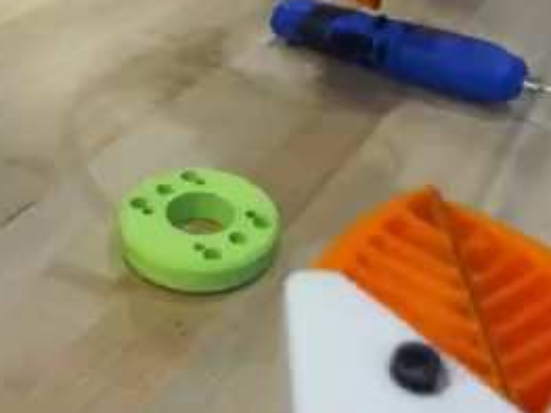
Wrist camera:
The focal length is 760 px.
Before I do anything, I need to know how wide the green disc at x=197, y=219 is.
Answer: 8.5 centimetres
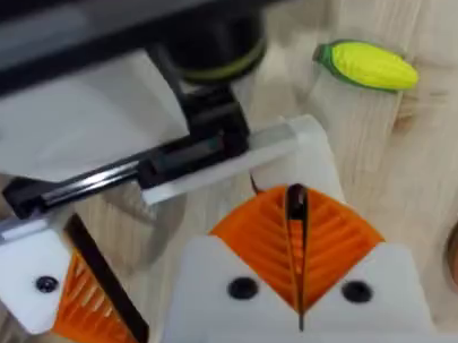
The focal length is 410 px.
Before I do anything, I need to know how wide the yellow-green vegetable at x=359, y=62 is.
Answer: 3.4 centimetres
